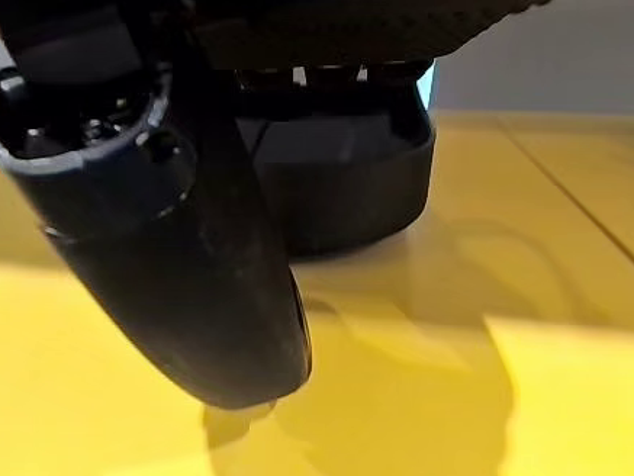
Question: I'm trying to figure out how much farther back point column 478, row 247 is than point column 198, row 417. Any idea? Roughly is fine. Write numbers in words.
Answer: eighty-six millimetres

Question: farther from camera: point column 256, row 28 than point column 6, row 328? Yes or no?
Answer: no

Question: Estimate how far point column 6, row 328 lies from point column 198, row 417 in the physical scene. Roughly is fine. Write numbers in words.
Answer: eighty-three millimetres

